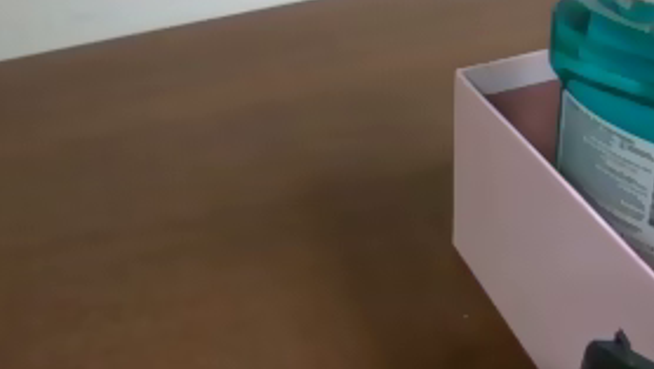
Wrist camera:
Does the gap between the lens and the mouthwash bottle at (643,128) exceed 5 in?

yes

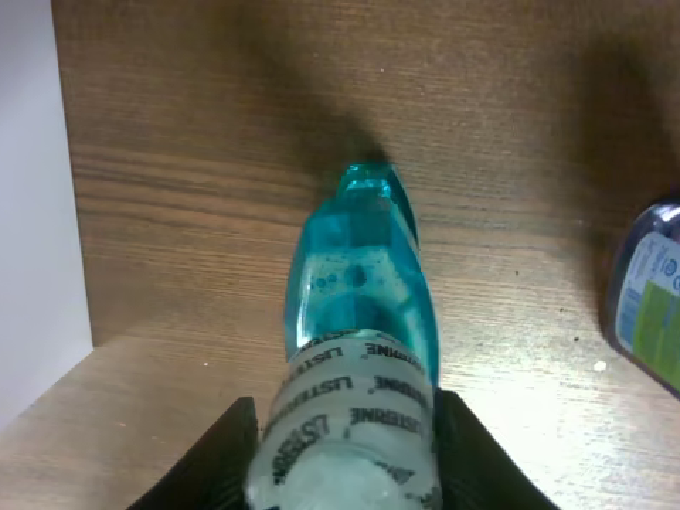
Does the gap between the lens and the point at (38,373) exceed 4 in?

yes

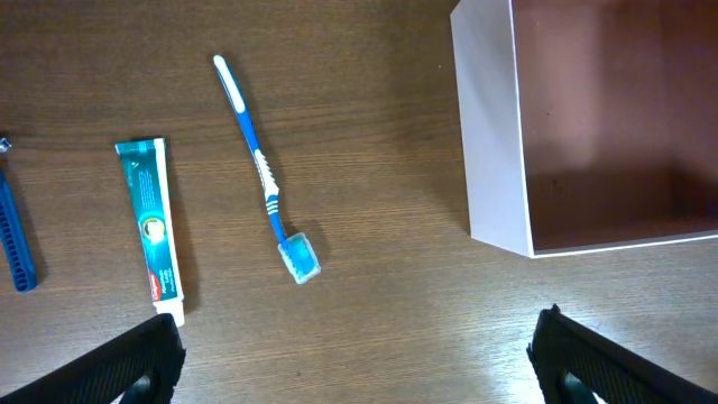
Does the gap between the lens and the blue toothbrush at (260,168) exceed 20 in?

no

